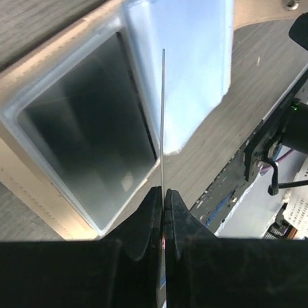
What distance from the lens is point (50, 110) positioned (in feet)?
0.348

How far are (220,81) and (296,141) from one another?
0.223m

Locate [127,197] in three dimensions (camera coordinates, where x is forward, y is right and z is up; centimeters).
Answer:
(17.0, -1.5, -2.6)

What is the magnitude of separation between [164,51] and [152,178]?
8.7 cm

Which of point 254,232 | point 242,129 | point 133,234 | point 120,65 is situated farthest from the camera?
point 254,232

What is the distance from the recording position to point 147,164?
17.2cm

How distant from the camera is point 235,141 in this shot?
0.303m

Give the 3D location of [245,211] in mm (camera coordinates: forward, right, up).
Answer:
(470, 150, -95)

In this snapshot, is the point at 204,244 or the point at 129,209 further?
the point at 129,209

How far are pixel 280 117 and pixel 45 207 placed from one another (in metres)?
0.321

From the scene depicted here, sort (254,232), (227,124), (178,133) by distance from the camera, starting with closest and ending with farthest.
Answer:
(178,133), (227,124), (254,232)

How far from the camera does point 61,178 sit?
0.124 meters

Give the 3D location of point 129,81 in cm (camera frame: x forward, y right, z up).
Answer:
(13.3, -1.1, 3.3)

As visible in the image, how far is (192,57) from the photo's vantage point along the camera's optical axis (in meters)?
0.164

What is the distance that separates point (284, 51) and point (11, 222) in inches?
11.87

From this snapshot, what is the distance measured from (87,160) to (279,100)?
0.314m

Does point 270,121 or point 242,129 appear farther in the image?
point 270,121

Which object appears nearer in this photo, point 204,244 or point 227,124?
point 204,244

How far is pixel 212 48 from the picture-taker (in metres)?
0.173

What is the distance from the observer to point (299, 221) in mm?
827

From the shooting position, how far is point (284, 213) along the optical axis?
863mm

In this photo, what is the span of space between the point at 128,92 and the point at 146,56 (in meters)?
0.018

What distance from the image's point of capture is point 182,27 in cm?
14.6
